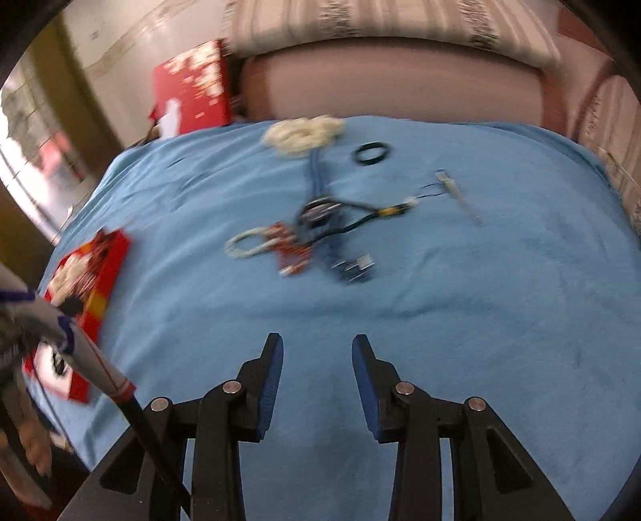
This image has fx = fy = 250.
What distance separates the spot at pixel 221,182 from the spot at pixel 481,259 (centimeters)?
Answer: approx. 33.8 centimeters
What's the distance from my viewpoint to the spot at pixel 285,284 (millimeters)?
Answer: approx. 206 millimeters
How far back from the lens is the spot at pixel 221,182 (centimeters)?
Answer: approx. 31.9 centimeters
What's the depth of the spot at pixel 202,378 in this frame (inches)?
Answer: approx. 6.7 inches
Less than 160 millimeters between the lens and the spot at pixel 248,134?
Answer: no
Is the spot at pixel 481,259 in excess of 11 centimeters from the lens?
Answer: yes
